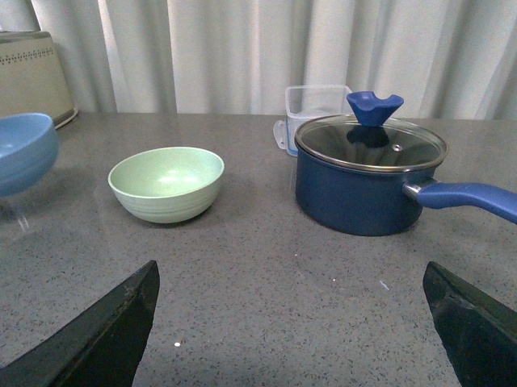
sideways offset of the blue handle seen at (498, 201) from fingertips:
18.0 centimeters right
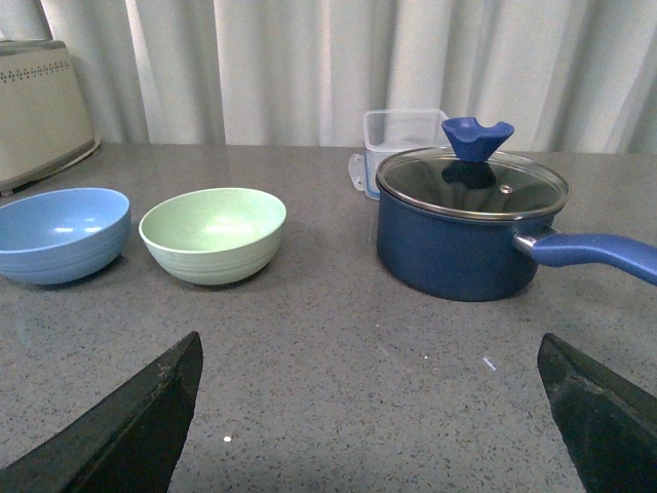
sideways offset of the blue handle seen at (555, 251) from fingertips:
15.5 centimeters right
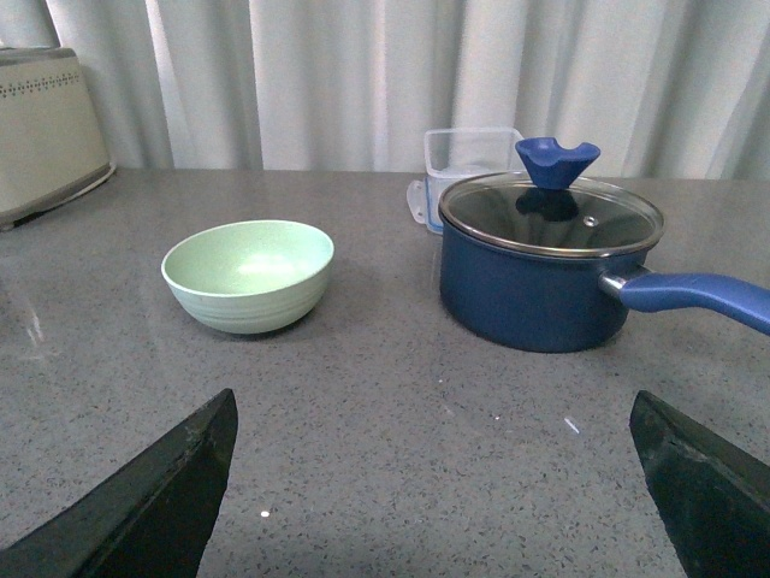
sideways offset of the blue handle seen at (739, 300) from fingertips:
18.0 centimeters right
